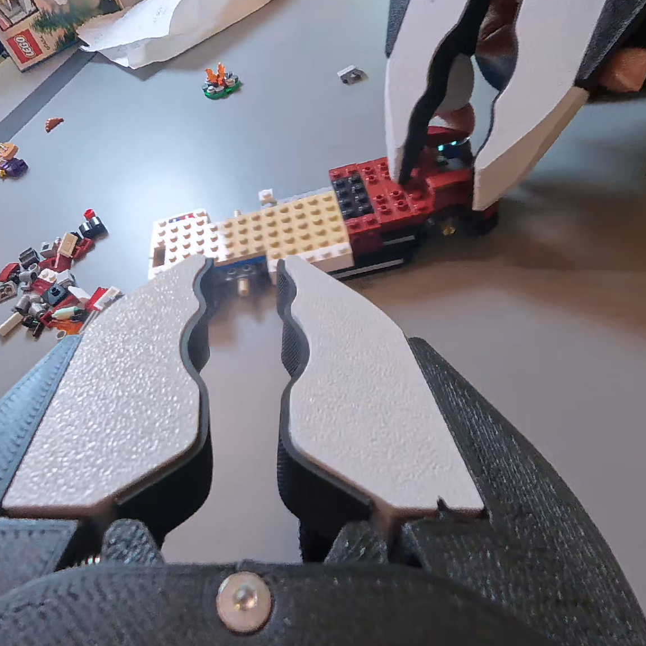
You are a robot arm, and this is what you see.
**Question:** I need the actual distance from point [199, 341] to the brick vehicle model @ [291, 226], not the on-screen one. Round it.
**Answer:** 14 cm

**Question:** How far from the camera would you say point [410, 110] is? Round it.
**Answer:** 20 cm

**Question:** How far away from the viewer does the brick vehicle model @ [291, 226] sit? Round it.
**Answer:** 23 cm

